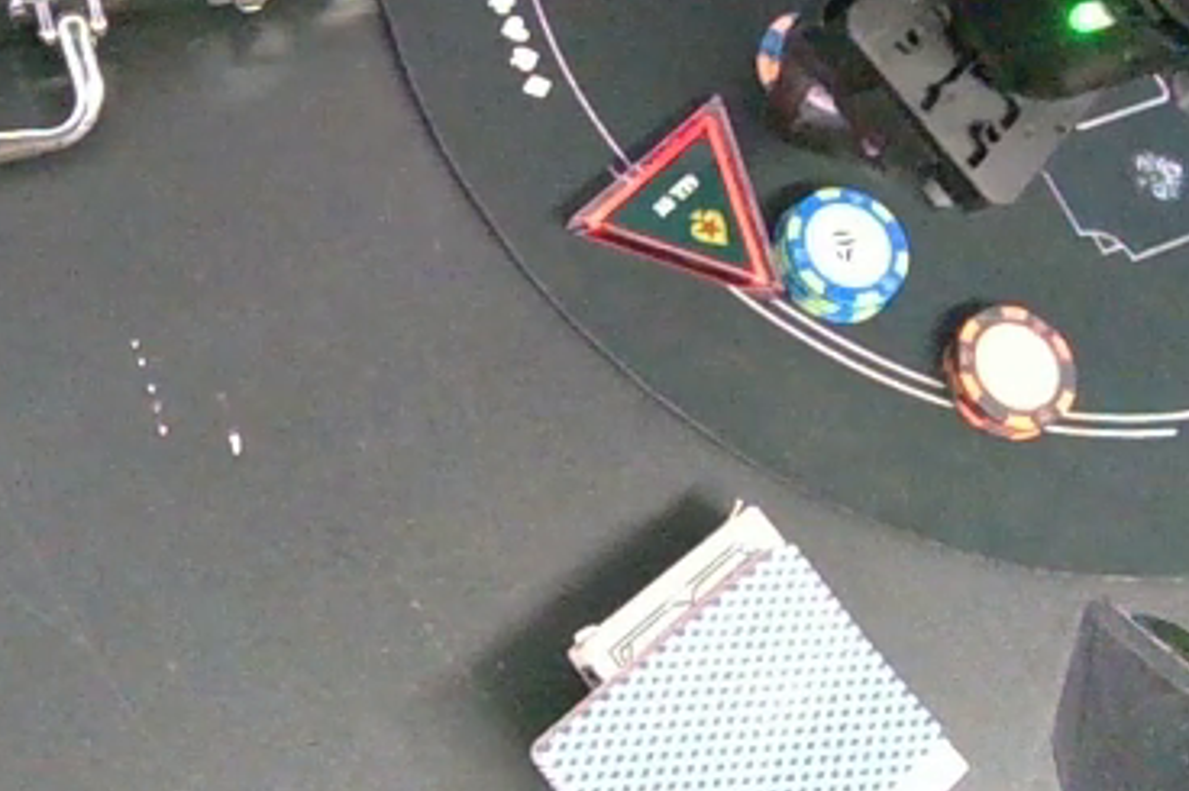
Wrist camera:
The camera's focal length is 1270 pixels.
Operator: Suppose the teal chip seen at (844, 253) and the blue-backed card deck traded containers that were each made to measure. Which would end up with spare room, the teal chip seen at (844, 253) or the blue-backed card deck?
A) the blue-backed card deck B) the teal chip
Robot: B
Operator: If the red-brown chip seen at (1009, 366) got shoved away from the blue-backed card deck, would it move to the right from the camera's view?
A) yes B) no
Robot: A
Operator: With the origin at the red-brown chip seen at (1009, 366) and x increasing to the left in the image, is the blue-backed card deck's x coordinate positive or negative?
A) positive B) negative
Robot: A
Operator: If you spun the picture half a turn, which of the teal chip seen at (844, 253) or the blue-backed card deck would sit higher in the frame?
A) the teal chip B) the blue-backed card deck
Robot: B
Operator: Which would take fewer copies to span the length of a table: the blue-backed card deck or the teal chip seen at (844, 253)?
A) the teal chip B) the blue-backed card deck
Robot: B
